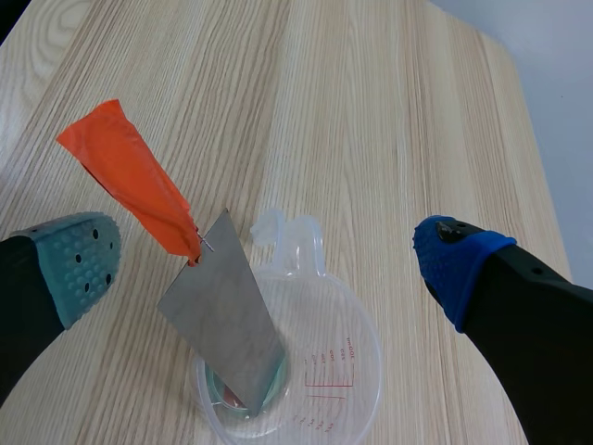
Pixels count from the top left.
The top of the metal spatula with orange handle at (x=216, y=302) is 16.9 cm above the table.
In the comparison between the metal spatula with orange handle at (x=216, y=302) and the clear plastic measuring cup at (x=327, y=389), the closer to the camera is the metal spatula with orange handle.
